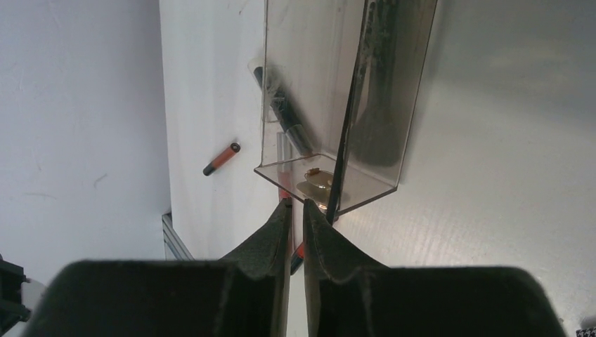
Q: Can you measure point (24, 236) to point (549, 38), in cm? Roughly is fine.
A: around 77cm
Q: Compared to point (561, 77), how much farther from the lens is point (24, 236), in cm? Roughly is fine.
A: around 42cm
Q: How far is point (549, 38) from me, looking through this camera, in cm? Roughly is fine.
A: around 13cm
